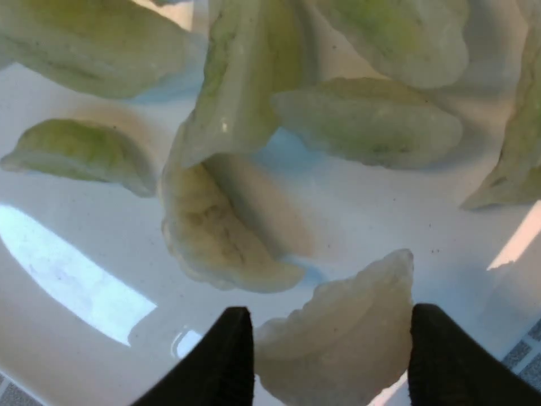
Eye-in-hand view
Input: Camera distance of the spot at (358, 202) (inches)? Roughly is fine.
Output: 7 in
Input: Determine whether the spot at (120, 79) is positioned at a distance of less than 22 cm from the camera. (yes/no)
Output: Yes
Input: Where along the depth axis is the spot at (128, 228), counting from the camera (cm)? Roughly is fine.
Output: 20 cm
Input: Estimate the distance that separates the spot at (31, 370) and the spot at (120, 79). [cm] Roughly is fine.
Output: 14 cm
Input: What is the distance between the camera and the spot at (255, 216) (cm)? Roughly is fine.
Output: 18 cm
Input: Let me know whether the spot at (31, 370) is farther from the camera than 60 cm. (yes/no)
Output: No
